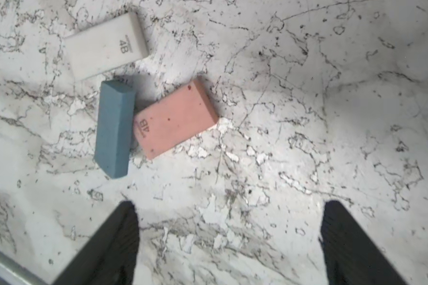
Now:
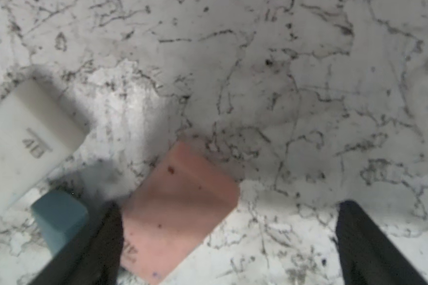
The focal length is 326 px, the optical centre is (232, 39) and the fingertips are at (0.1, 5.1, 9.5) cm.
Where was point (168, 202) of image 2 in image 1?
[179, 106]
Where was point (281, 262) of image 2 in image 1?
[224, 181]
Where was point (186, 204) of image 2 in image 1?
[188, 111]
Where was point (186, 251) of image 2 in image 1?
[175, 142]
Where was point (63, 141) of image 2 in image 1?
[140, 50]
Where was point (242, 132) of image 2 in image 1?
[232, 87]
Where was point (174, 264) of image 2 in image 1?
[165, 148]
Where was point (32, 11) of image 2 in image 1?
out of view
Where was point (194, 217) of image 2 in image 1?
[189, 121]
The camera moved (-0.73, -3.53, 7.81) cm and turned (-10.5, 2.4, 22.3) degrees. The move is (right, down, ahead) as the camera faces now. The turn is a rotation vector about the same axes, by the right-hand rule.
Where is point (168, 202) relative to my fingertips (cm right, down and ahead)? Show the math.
Match in image 1: (179, 106)
Lens distortion: small
With the camera's turn undone = (179, 106) rotated by (10.5, -2.4, -22.3) degrees = (184, 64)
Disparity in y = 64 - 202 = -138 px
Pixels from centre = 64 - 39 = 25 px
Depth = (focal length * move down - pixels from centre * move ahead) / disparity = (326 * (-3.53) - 25 * 7.81) / (-138) = (-1150.78 - 195.25) / (-138) = -1346.03 / (-138) = 9.8 cm
Right of the camera ≈ -1.9 cm
Down from the camera ≈ 4.5 cm
From the fingertips = (right, down, depth) - fingertips = (-1.9, 4.5, 9.8) - (0.1, 5.1, 9.5) = (-2.0, -0.6, 0.3) cm
Between the fingers? yes
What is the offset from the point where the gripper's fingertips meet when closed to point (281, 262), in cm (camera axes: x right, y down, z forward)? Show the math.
Match in image 1: (224, 181)
Lens distortion: small
With the camera's turn undone = (224, 181) rotated by (10.5, -2.4, -22.3) degrees = (252, 111)
Disparity in y = 111 - 262 = -151 px
Pixels from centre = 111 - 39 = 72 px
Depth = (focal length * move down - pixels from centre * move ahead) / disparity = (326 * (-3.53) - 72 * 7.81) / (-151) = (-1150.78 - 562.32) / (-151) = -1713.1 / (-151) = 11.3 cm
Right of the camera ≈ 1.7 cm
Down from the camera ≈ 7.2 cm
From the fingertips = (right, down, depth) - fingertips = (1.7, 7.2, 11.3) - (0.1, 5.1, 9.5) = (1.6, 2.1, 1.8) cm
Between the fingers? no
